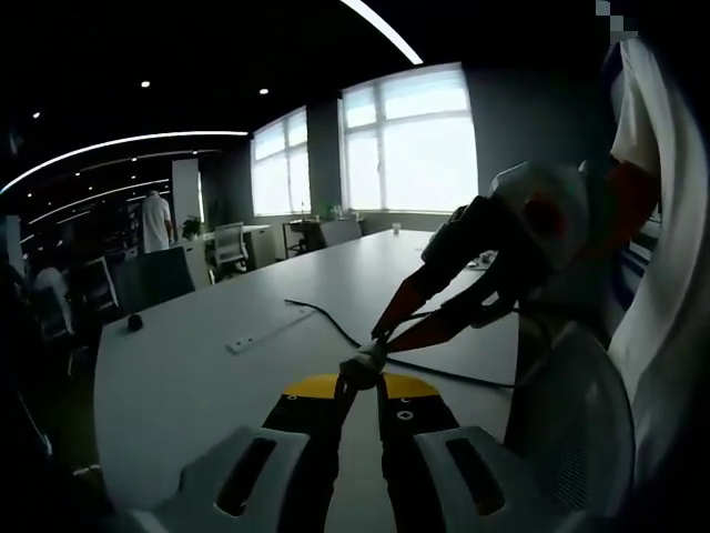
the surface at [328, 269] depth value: 1123 mm
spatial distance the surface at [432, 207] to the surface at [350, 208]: 1180 mm
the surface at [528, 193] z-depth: 109 mm
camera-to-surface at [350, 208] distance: 3201 mm
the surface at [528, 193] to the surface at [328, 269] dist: 1046 mm
